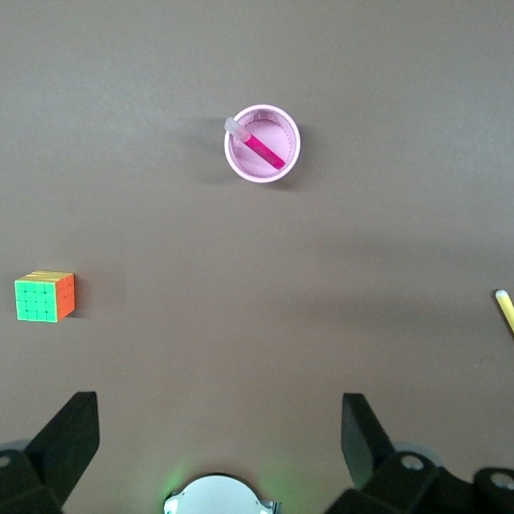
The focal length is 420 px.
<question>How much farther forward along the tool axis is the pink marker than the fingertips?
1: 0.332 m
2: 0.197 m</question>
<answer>1</answer>
